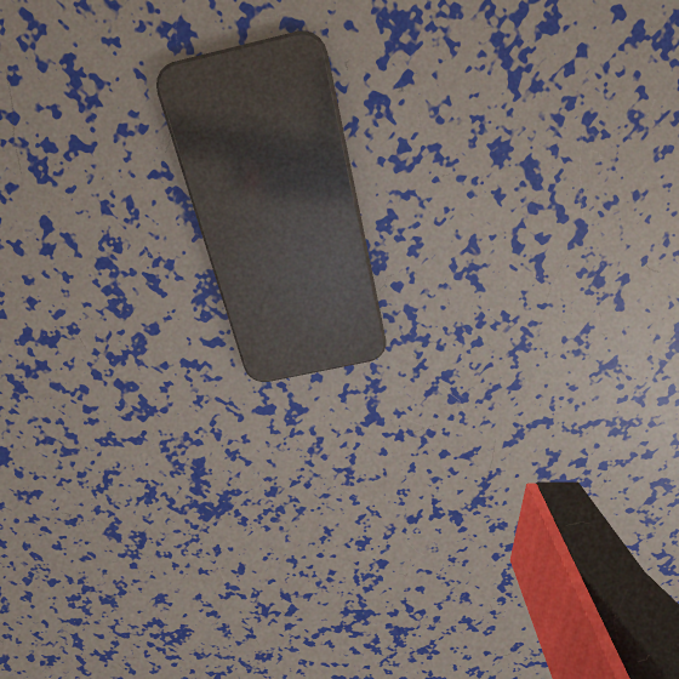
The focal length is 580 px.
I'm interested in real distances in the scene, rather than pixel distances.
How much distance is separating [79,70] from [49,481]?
0.22 meters

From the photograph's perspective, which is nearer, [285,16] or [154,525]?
[285,16]

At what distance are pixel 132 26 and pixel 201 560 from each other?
0.944 ft

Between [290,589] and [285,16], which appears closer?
[285,16]

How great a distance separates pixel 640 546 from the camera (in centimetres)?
35.3

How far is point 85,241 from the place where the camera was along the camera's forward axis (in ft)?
0.91

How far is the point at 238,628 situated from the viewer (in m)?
0.38

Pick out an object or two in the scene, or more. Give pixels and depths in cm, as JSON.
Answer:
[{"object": "phone", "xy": [277, 203], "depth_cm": 26.3}]

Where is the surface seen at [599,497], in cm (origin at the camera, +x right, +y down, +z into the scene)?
(15.1, 9.2, 33.9)

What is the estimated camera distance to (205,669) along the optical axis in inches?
15.46

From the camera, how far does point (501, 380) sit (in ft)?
1.01

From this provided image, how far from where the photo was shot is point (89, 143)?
26.0 centimetres

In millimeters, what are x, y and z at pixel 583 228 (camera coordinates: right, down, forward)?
(116, -53, 277)

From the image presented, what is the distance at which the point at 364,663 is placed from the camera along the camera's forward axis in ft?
1.28

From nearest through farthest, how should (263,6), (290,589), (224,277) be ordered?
(263,6) < (224,277) < (290,589)

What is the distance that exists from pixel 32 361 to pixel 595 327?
29.0 cm

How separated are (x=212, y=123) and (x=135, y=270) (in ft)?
0.27

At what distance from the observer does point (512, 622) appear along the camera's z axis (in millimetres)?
377
